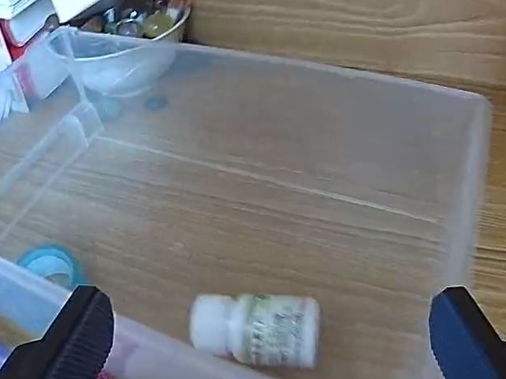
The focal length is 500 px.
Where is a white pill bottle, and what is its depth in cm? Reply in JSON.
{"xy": [261, 330], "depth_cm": 18.4}
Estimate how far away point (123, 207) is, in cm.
28.2
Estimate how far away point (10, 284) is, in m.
0.165
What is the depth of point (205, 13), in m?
0.384
